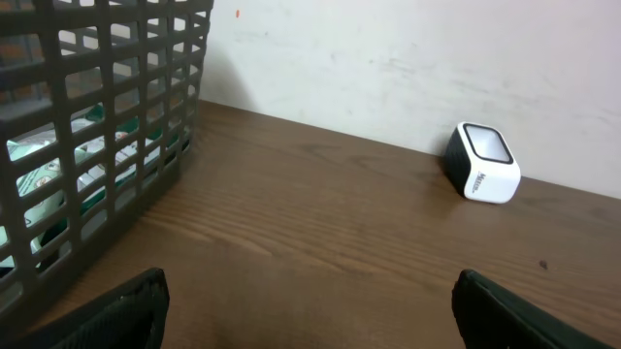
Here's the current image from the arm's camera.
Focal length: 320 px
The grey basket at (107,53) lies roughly 0.197 m from the fingertips.
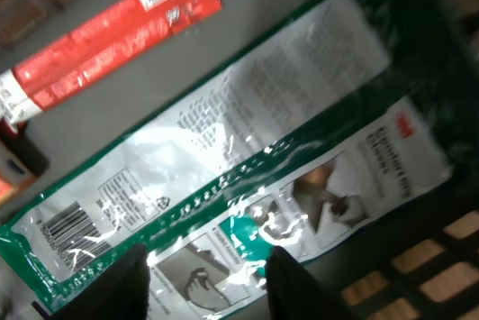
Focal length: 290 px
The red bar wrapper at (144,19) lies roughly 0.135 m from the fingertips.
